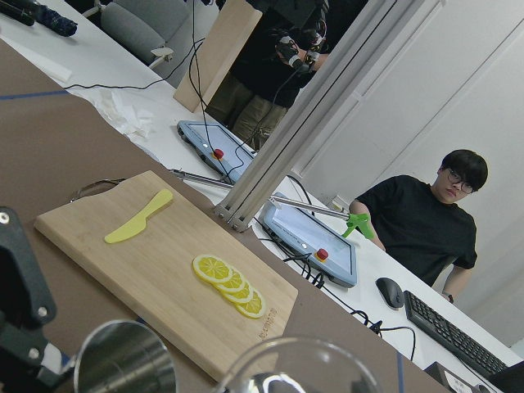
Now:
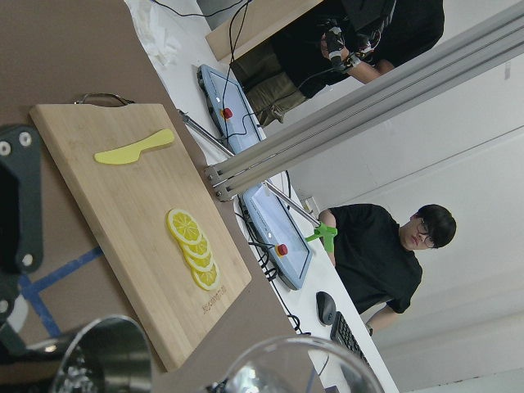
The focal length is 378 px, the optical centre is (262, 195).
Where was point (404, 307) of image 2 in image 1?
[472, 260]
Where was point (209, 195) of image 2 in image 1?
[226, 231]
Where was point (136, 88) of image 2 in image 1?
[122, 166]
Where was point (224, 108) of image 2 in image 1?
[214, 150]
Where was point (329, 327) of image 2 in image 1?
[402, 309]
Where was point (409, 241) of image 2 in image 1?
[446, 195]
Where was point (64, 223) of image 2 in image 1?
[99, 308]
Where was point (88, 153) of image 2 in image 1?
[97, 239]
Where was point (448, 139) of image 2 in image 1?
[438, 85]
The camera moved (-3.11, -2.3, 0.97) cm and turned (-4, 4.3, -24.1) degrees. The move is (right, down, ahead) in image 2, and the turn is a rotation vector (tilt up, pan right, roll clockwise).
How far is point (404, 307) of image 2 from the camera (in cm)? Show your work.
In image 1: (472, 260)
Lens distortion: small
Without the rotation = (472, 260) rotated by (4, -4.3, 24.1) degrees = (397, 302)
Shift in x = 397 - 404 = -7 px, too small to triangulate
Depth by eye ~ 194.3 cm
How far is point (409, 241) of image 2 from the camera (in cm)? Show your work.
In image 1: (446, 195)
Lens distortion: small
Without the rotation = (446, 195) rotated by (4, -4.3, 24.1) degrees = (402, 237)
Shift in x = 402 - 409 = -7 px, too small to triangulate
Depth by eye ~ 182.1 cm
